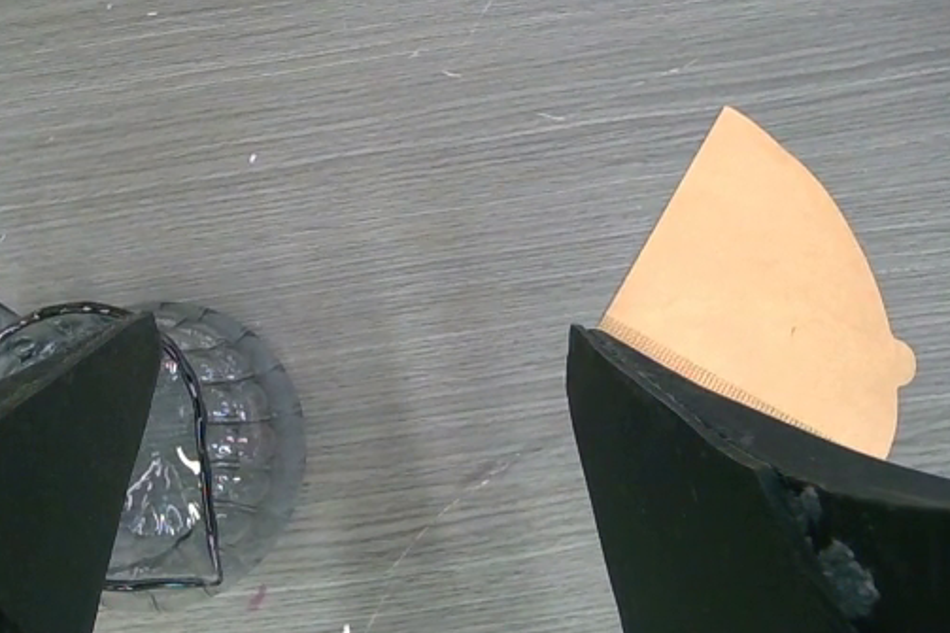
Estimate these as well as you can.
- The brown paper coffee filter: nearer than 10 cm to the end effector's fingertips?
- Nope.
